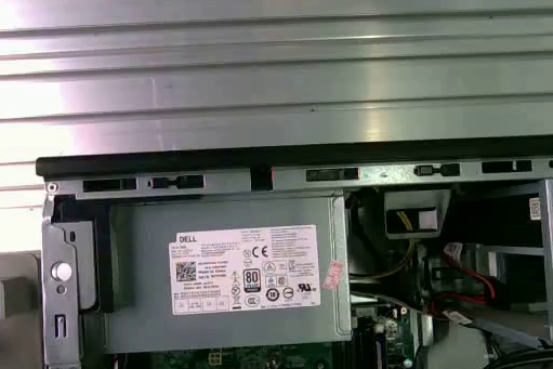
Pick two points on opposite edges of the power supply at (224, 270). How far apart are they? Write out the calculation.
Real size ≈ 7.8 cm
Edges: (221, 197), (229, 347)
Apparent size = sqrt((229 - 221)^2 + (347 - 197)^2) = 150 px
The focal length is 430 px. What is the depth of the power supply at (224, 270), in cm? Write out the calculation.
Distance = focal length * real size / apparent size = 430 * 7.8 / 150 = 22.4 cm
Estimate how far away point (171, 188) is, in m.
0.214
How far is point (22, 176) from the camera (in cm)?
37.9
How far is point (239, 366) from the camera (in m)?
0.362
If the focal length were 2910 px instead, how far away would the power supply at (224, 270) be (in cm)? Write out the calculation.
Distance = focal length * real size / apparent size = 2910 * 7.8 / 150 = 151.3 cm
